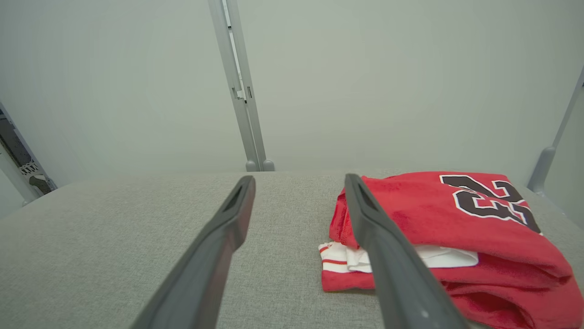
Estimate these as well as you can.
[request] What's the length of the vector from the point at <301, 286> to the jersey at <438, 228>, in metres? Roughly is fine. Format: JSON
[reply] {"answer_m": 0.15}
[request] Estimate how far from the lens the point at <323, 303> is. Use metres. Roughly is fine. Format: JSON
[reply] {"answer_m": 0.22}
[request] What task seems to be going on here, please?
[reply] Probably picking up or folding clothing
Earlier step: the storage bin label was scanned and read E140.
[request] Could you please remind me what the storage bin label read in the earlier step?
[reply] E140
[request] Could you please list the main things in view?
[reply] Red jersey, grey surface, gripper fingers, pale wall panels, metal posts
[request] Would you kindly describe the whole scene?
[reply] A crumpled red jersey with black, white-edged numbers and white trim lies on the right side of a grey surface. Two dark gripper fingers reach in from the bottom of the view. Pale panels and metal posts stand behind the surface.
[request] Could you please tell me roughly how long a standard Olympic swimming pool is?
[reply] 50 metres
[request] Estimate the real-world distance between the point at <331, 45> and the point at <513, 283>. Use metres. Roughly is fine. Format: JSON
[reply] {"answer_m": 0.64}
